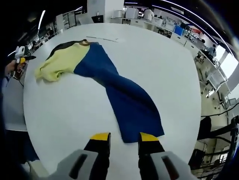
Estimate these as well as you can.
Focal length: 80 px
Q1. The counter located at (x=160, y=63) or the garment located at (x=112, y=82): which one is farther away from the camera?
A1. The counter is farther.

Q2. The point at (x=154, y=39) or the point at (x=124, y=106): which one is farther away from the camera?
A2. The point at (x=154, y=39) is farther.

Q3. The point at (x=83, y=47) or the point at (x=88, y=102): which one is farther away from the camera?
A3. The point at (x=83, y=47) is farther.

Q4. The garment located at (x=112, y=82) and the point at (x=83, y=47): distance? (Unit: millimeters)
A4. approx 274 mm

